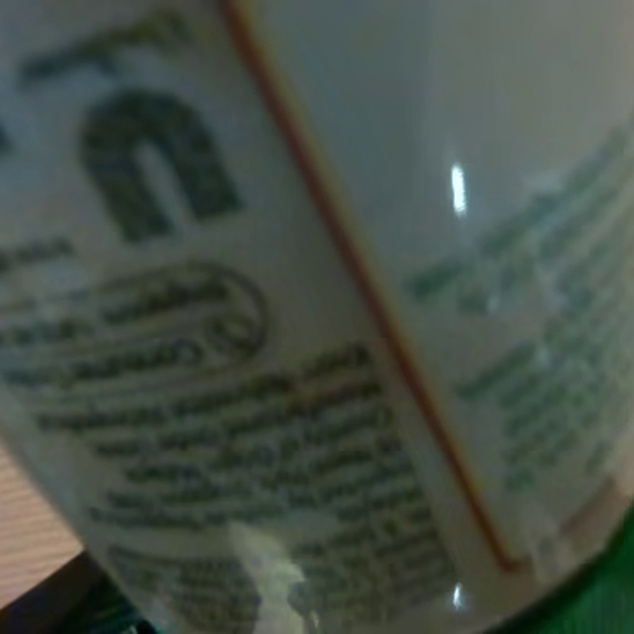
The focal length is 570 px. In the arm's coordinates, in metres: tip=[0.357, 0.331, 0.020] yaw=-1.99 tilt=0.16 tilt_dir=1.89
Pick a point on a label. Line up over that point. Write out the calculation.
Label: at (250, 231)
Spot straight below the gripper: (408, 415)
Gap right in the picture: about -0.010 m
Gap up in the picture: about 0.060 m
Picture right, in the arm's axes = (cos(yaw), sin(yaw)) = (cos(-1.99), sin(-1.99)) = (-0.407, -0.913)
Picture up, in the arm's axes = (-sin(yaw), cos(yaw)) = (0.913, -0.407)
Move = gap right * picture right + gap up * picture up = -0.010 * (-0.407, -0.913) + 0.060 * (0.913, -0.407) = (0.059, -0.015) m
Goal = tip + move = (0.357, 0.331) + (0.059, -0.015) = (0.416, 0.316) m
Length of the move = sqrt(0.059^2 + (-0.015)^2) = 0.061 m
Lined up already (within 0.02 m)? 0.061 >= 0.02, so no
